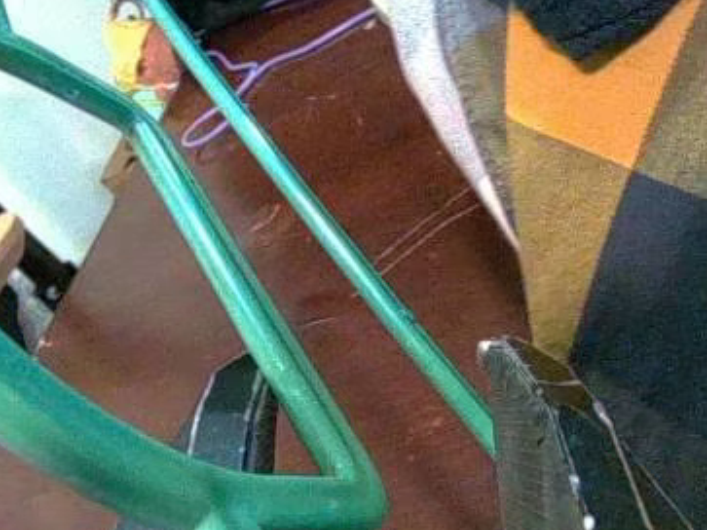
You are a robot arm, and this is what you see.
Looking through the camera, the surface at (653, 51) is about 0.130 m away.
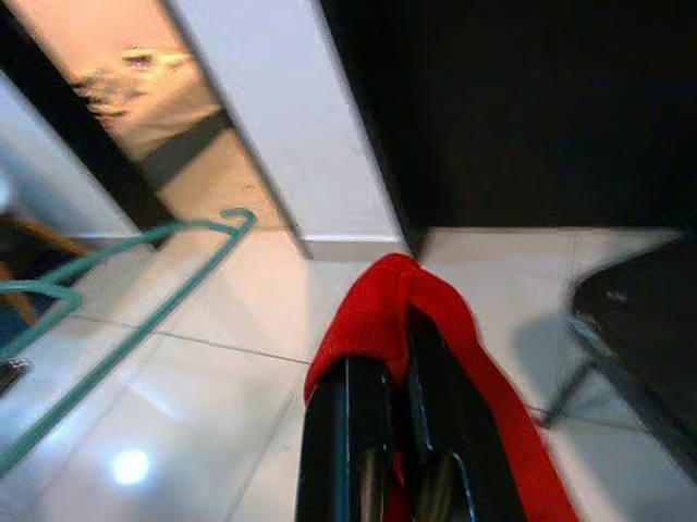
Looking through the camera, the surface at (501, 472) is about 0.065 m away.
